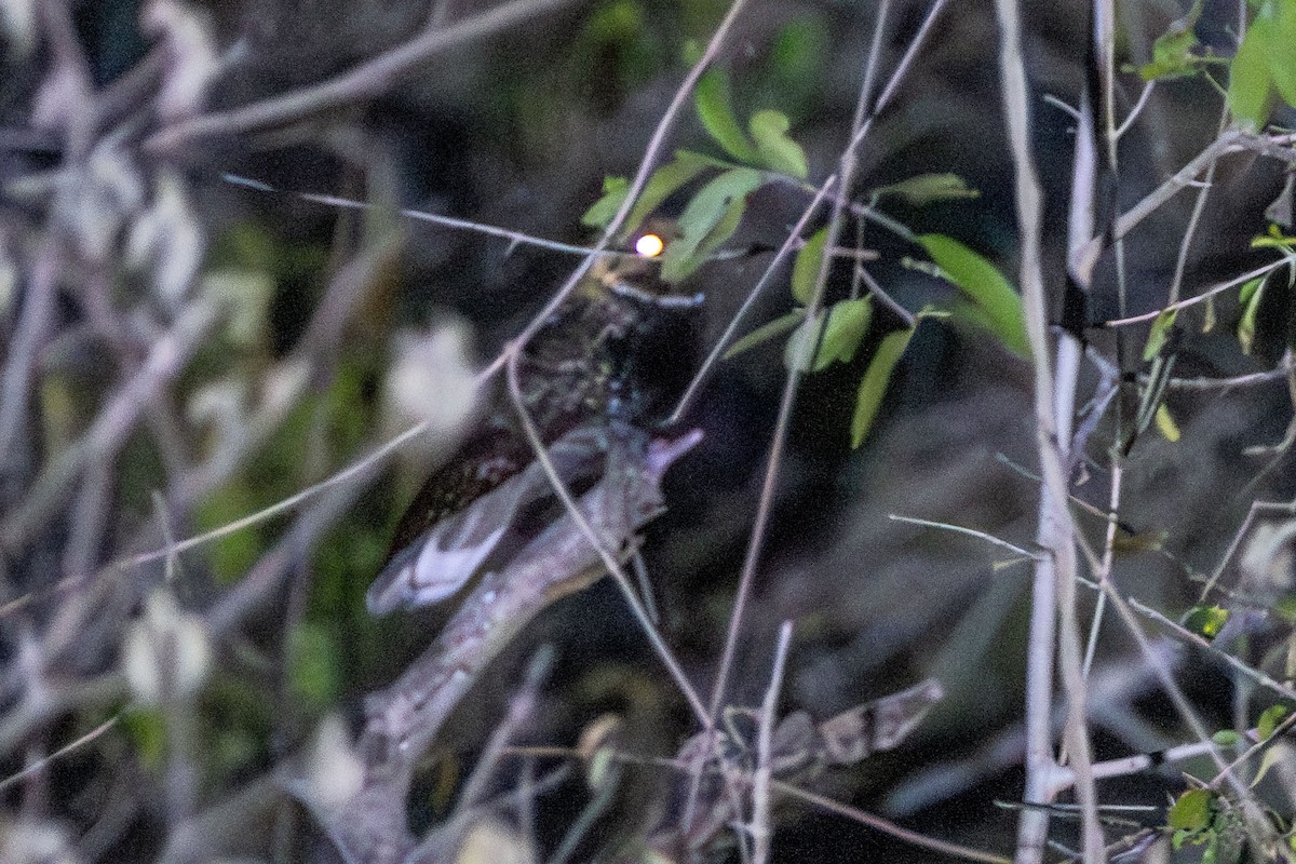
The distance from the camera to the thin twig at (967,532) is 622 millimeters.
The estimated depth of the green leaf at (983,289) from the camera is 565 millimeters.
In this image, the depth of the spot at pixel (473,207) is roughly 581 millimeters.
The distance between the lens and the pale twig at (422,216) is 579 millimeters.
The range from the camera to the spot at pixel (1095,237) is 605 millimeters.
